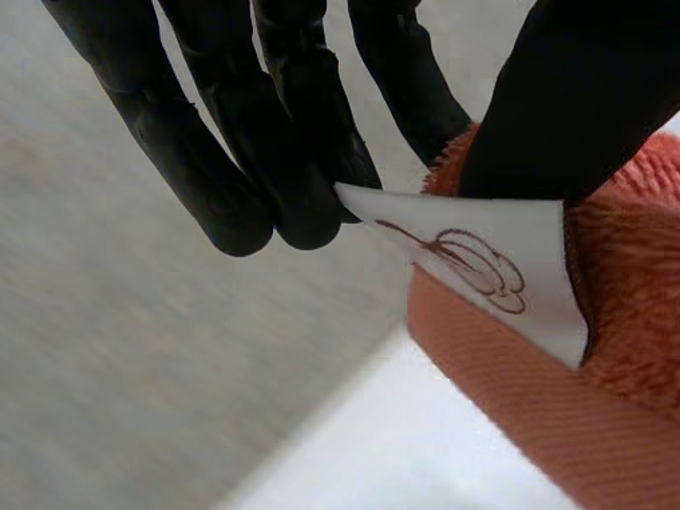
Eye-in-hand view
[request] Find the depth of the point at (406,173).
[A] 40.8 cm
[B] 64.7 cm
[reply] [B]
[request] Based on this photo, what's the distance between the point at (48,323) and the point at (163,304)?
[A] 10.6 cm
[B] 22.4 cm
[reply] [A]
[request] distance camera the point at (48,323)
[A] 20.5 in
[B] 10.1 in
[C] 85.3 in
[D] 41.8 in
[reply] [A]
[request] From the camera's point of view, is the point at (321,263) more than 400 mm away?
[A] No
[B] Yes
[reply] [B]
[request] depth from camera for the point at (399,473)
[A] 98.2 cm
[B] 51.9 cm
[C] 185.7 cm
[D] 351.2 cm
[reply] [B]
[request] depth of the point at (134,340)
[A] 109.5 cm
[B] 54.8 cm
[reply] [B]
